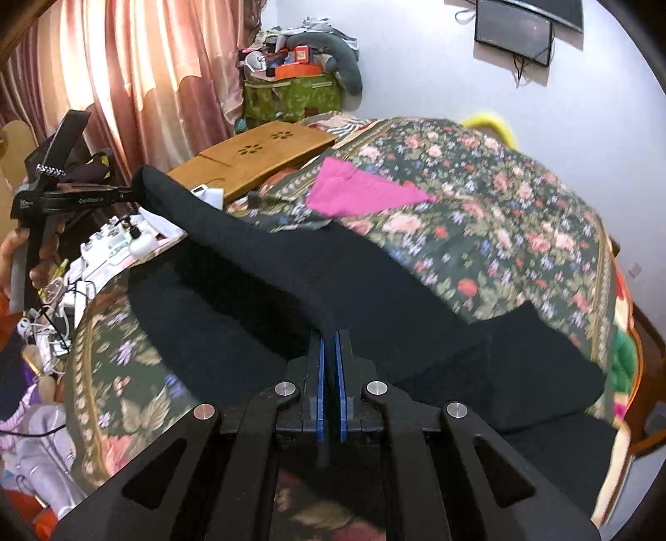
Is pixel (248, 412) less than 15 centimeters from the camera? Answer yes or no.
yes

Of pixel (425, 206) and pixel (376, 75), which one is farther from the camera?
The more distant is pixel (376, 75).

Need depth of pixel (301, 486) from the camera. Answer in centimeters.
Roughly 10.9 centimeters from the viewpoint.

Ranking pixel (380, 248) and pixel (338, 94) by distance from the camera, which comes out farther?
Pixel (338, 94) is farther.

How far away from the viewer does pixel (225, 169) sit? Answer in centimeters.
Close to 64.0 centimeters.

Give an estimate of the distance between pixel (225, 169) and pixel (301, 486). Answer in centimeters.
~72.7 centimeters

